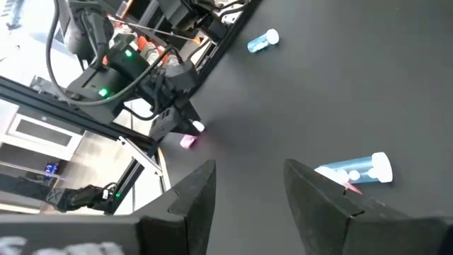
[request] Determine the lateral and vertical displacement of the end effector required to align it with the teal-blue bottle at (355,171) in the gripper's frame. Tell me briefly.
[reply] You'd move 11.2 cm right and 5.9 cm down.
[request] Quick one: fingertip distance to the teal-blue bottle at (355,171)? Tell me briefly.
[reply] Something like 15.7 cm.
